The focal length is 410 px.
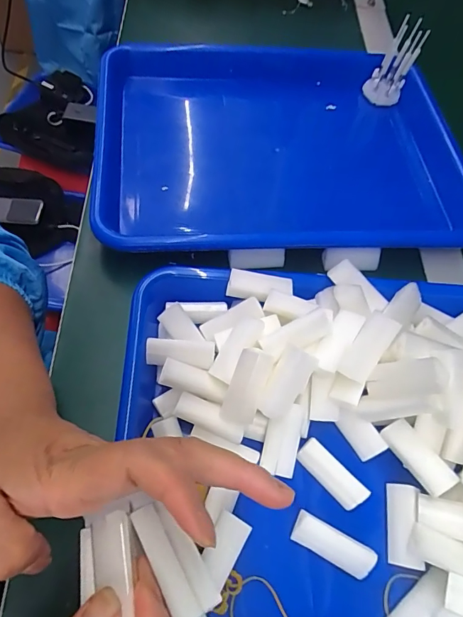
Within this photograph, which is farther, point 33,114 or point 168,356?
point 33,114

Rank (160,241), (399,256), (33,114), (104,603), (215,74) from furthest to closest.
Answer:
(33,114) → (215,74) → (399,256) → (160,241) → (104,603)

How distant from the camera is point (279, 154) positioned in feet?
1.325

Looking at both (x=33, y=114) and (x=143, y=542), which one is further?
(x=33, y=114)

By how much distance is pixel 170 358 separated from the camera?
0.871 ft

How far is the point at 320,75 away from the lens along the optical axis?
0.433 m

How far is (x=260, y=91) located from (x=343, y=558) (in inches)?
16.45

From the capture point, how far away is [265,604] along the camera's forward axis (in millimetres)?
236

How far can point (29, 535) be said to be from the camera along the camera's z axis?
0.157 meters

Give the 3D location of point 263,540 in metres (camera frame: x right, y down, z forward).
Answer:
(0.018, 0.141, 0.250)

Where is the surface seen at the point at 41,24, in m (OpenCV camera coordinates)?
(-0.427, -0.634, 0.873)

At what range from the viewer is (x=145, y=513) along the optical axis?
0.175 meters

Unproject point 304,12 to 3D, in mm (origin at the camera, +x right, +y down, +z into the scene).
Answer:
(97, -402, 559)

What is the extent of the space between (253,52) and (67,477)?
432 mm

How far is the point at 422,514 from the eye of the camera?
0.816 feet

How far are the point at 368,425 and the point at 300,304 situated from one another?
92 millimetres

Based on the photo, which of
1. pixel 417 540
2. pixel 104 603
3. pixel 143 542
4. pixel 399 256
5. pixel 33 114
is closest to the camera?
pixel 104 603

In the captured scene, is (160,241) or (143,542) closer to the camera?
(143,542)

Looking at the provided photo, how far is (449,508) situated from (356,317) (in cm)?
12.2

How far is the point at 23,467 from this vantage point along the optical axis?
0.509 feet

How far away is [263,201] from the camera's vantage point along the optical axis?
0.422 m

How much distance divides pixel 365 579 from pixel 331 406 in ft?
0.335

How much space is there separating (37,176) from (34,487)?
27.50 inches
